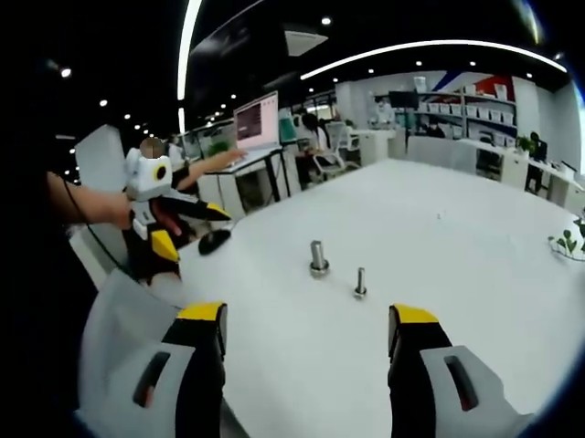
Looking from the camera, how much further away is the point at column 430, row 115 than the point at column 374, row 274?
251.0 cm.
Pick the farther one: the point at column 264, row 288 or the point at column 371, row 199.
The point at column 371, row 199.
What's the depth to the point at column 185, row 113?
346.3 cm.
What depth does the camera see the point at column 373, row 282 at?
30.5 cm.
